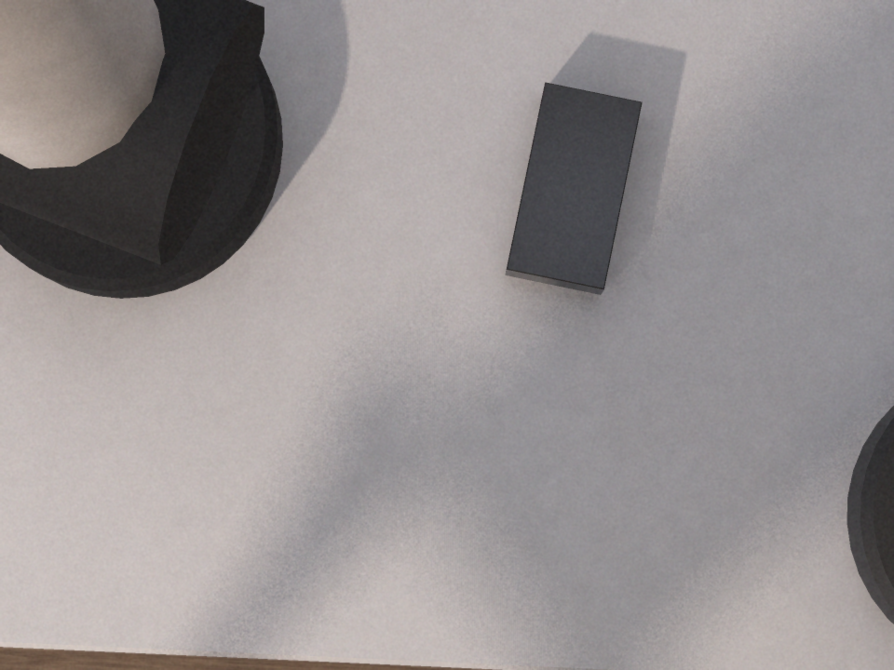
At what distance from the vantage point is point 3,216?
0.803 meters

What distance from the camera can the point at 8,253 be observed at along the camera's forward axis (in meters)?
0.837

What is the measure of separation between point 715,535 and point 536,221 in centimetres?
13.4

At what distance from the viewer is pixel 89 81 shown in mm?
605

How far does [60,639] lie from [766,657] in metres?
0.261

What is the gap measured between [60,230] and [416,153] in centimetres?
13.6

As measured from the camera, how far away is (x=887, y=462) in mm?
795

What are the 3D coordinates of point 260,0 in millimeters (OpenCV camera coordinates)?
(-71, -127, 845)

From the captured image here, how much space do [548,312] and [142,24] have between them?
0.252m

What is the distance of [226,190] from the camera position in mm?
804

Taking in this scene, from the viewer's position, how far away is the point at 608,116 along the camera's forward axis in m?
0.821

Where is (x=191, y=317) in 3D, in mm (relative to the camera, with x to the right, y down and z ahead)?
(-96, -6, 835)

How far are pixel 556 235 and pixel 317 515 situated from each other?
136 mm

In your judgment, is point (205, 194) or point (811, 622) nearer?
point (205, 194)

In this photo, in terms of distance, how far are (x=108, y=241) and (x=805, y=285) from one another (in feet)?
0.891

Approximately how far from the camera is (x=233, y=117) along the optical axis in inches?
29.32

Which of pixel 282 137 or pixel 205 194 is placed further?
pixel 282 137

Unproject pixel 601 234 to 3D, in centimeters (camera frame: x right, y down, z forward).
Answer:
(5.6, -3.7, 81.7)

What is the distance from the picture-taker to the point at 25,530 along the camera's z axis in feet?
2.720

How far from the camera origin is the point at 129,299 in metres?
0.836
